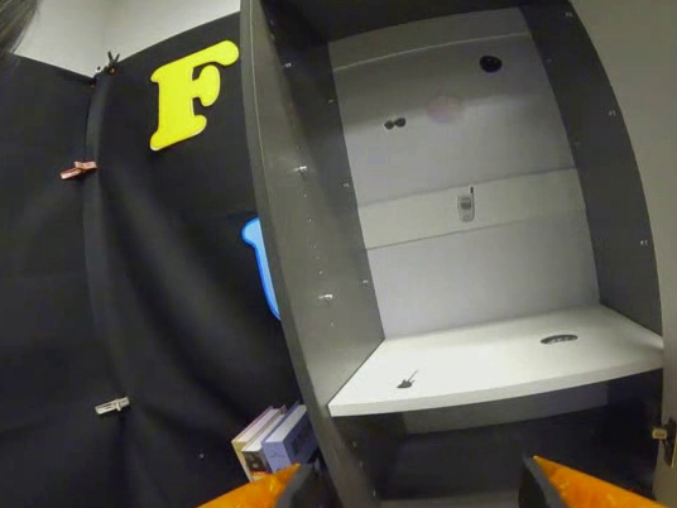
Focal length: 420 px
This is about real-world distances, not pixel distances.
The distance of point (620, 456) from point (624, 469) is about three centimetres.
Depth-wise, of point (158, 339) and point (624, 469), the nearer is point (624, 469).
The depth of point (222, 359) is ninety-one centimetres.
From the lens, point (672, 156) is about twenty-two centimetres away.
The distance between the camera and point (310, 171) comes out to forty-seven centimetres.
From the lens, point (620, 456) is about thirty-seven centimetres away.
Point (543, 230) sits fifty-five centimetres from the camera.
